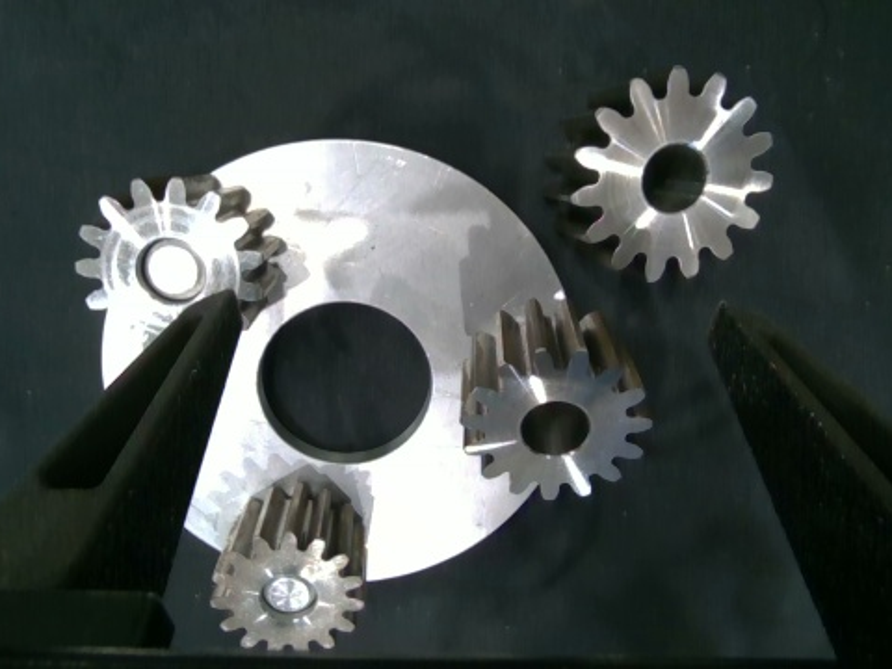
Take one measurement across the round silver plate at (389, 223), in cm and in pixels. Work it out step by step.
Physical span ≈ 11.2 cm
Edge pixels: (364, 520), (394, 148)
Span in pixels = √((394 - 364)² + (520 - 148)²) = 373 px
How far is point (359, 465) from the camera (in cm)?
18.4
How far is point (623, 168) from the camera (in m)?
0.14
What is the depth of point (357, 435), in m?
0.19
